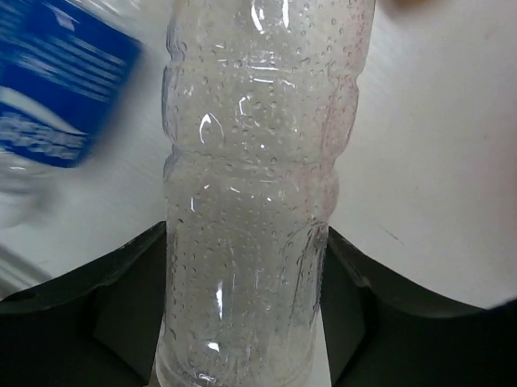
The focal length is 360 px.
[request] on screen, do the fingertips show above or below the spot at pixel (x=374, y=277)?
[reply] Above.
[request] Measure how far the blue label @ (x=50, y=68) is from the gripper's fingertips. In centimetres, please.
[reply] Approx. 10.8 cm.
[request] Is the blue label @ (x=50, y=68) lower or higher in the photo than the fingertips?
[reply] Higher.
